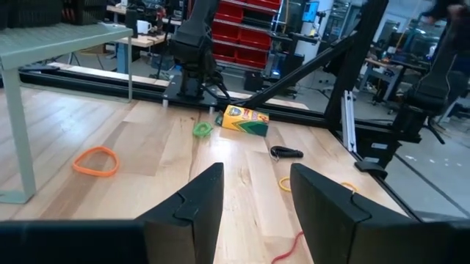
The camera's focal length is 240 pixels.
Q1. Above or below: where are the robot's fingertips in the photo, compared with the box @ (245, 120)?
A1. In the photo, the robot's fingertips are below the box @ (245, 120).

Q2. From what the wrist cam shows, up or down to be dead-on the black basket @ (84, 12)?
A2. Looks like up.

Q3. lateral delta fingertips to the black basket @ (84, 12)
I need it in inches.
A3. 10.1 in left, roughly.

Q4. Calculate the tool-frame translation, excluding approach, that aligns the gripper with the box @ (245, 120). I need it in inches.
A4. Shift 0.3 in right and 3.5 in down.

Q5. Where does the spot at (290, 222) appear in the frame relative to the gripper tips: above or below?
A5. In the frame, the spot at (290, 222) is below the gripper tips.

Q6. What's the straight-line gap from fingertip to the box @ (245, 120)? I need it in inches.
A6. That's about 15.4 in.

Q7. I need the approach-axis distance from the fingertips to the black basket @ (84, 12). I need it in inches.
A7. Still 12.7 in.

